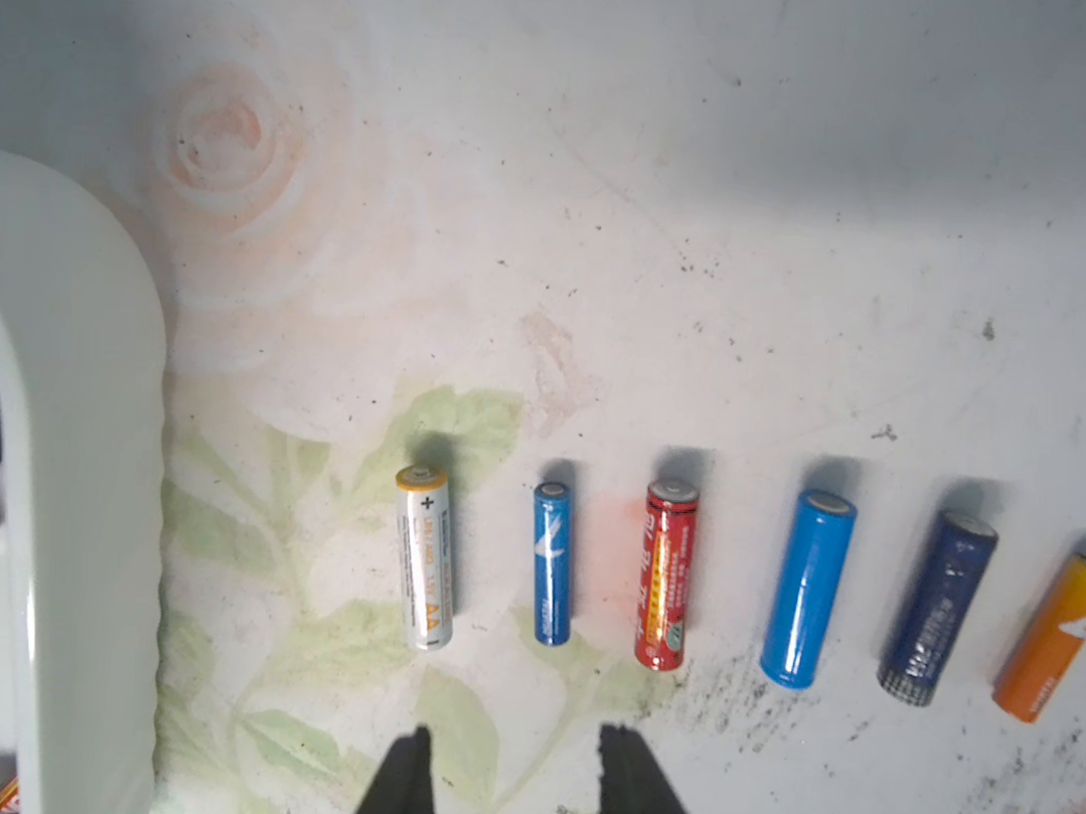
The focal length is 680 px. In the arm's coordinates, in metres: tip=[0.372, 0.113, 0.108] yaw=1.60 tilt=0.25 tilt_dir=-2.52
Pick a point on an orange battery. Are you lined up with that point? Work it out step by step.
Orange battery: pixel (1084, 589)
Where the gripper would land: (548, 479)
Gap right in the image ~ 0.133 m
Gap up in the image ~ -0.017 m
Image right, in the arm's axes = (cos(yaw), sin(yaw)) = (cos(1.60), sin(1.60)) = (-0.029, 1.000)
Image up, in the arm's axes = (-sin(yaw), cos(yaw)) = (-1.000, -0.029)
Move = gap right * image right + gap up * image up = 0.133 * (-0.029, 1.000) + (-0.017) * (-1.000, -0.029) = (0.013, 0.133) m
Goal = tip + move = (0.372, 0.113) + (0.013, 0.133) = (0.385, 0.246) m
Distance to move = sqrt(0.013**2 + 0.133**2) = 0.134 m
Lined up (within 0.02 m)? 0.134 >= 0.02, so no
